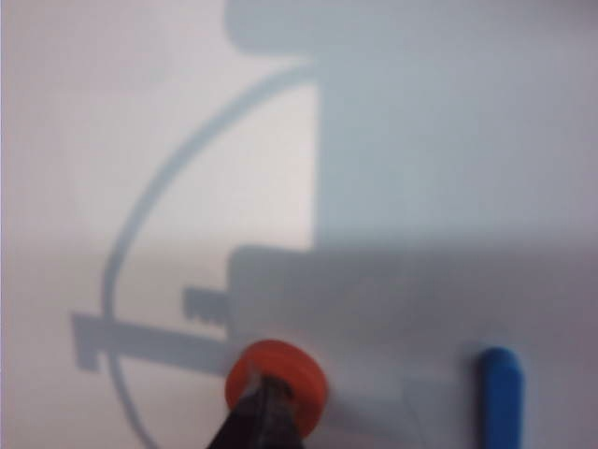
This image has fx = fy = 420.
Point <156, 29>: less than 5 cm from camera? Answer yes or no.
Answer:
no
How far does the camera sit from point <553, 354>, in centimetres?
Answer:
9.0 cm
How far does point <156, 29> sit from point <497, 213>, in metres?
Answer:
0.082 m
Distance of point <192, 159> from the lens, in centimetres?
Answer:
9.9 cm
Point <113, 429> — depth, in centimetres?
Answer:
12.5 cm
